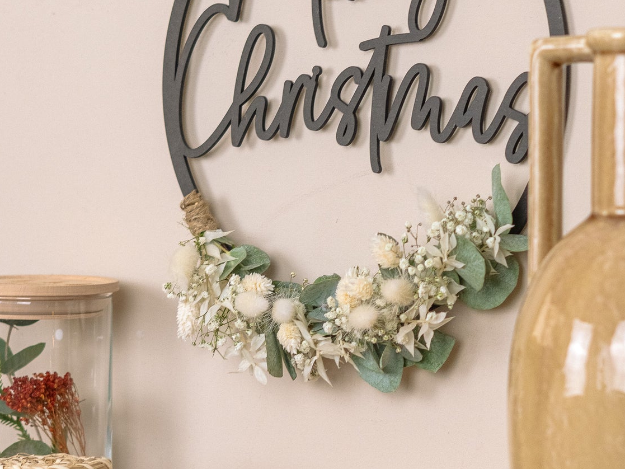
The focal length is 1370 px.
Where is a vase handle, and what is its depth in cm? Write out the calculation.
Location: (548, 140)
Edge pixels: (531, 276), (560, 38)
Size in pixels = √((560 − 531)² + (276 − 38)²) = 240 px
Actual size ≈ 10.8 cm
Distance = focal length × actual size / size in pixels = 1370 × 10.8 / 240 = 61.7 cm
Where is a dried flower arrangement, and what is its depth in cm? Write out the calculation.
Location: (348, 301)
Edge pixels: (180, 318), (516, 272)
Size in pixels = √((516 − 180)² + (318 − 272)²) = 339 px
Actual size ≈ 18.2 cm
Distance = focal length × actual size / size in pixels = 1370 × 18.2 / 339 = 73.6 cm
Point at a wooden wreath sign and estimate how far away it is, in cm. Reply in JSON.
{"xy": [409, 256], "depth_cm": 73.5}
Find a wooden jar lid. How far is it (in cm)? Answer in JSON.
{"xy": [33, 286], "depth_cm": 77.8}
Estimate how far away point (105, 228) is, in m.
0.841
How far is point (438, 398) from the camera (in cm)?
74.3
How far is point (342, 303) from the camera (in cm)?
72.2
